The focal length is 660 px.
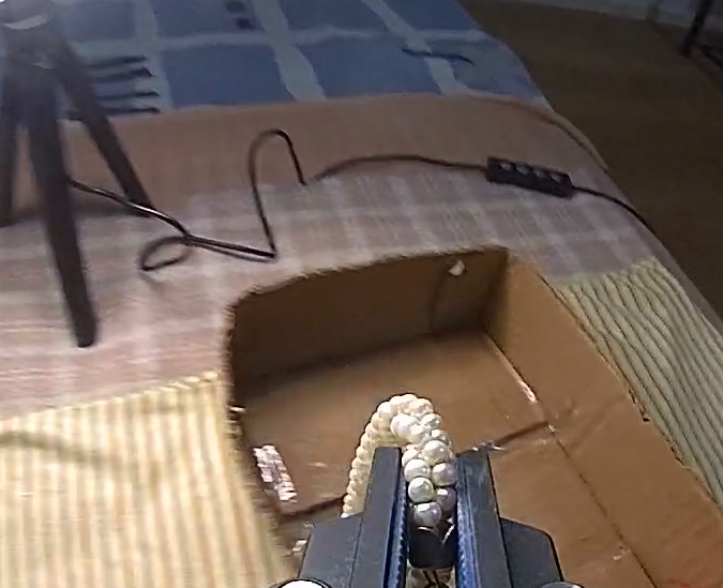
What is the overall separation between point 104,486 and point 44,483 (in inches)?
1.21

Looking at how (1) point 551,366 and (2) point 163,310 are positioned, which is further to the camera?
(2) point 163,310

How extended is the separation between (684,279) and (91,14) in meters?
0.669

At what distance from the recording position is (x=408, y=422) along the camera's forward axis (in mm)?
126

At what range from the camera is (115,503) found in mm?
285

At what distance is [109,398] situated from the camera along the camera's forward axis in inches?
12.60

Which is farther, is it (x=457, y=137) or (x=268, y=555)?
(x=457, y=137)

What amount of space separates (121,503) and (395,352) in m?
0.168

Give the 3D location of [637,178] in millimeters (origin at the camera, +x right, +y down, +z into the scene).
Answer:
(532, -227, 1187)

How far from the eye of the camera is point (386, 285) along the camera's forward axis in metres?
0.339

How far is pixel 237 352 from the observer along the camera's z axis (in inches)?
12.61

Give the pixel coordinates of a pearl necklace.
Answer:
[413,441]

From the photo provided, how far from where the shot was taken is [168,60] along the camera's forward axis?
1.956 ft

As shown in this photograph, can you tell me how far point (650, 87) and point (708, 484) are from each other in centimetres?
143.4

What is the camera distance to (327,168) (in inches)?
18.91

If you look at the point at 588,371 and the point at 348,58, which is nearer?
the point at 588,371

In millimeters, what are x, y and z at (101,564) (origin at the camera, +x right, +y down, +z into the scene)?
(-120, 120, 264)

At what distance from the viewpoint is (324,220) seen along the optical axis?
1.454ft
